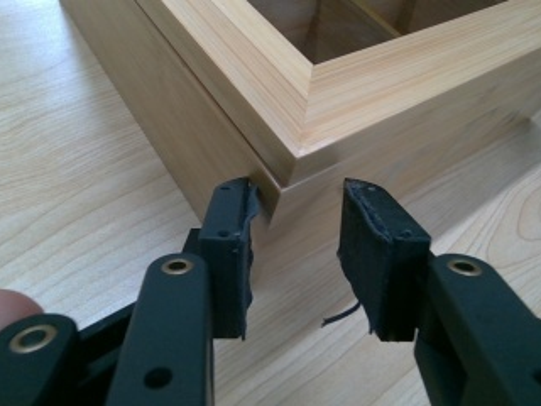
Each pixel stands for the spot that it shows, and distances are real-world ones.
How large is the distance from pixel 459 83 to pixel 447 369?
0.277 ft

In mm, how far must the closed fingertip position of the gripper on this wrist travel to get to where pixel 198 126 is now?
47

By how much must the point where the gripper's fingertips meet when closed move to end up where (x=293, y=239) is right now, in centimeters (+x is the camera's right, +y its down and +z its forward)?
(0.1, 0.7, 1.9)

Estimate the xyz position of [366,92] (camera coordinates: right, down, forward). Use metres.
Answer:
(0.026, -0.031, 0.102)

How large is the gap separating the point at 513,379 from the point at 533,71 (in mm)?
168

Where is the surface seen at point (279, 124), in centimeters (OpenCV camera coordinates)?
(0.2, -1.9, 9.0)

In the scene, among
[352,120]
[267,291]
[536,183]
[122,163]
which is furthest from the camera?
[536,183]

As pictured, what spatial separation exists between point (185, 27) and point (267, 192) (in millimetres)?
53

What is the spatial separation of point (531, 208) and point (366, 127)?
0.554 ft

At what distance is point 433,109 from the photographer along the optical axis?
115mm

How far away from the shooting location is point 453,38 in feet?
0.428

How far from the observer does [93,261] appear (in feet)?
0.495

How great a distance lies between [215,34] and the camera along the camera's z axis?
0.104m

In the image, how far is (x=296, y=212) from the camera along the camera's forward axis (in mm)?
110

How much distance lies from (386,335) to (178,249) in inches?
4.16

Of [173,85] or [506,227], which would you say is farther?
[506,227]

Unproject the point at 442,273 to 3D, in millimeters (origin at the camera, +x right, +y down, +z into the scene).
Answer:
(31, 13, 67)

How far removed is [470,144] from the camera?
0.199 meters

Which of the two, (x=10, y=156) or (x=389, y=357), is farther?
(x=10, y=156)

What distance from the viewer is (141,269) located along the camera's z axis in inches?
5.98

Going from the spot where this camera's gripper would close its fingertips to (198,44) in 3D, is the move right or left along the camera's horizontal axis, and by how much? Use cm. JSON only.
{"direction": "left", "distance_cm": 2.7}

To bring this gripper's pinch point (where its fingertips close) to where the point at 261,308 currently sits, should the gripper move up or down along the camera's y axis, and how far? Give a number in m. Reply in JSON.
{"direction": "down", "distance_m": 0.036}

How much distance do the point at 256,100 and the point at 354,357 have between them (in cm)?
10.8

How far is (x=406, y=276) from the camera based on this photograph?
7.5 centimetres

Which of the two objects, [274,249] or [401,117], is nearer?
[401,117]

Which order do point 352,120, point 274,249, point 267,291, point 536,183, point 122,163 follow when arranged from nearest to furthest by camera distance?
point 352,120
point 274,249
point 267,291
point 122,163
point 536,183

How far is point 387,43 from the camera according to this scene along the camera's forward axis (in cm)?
11.8
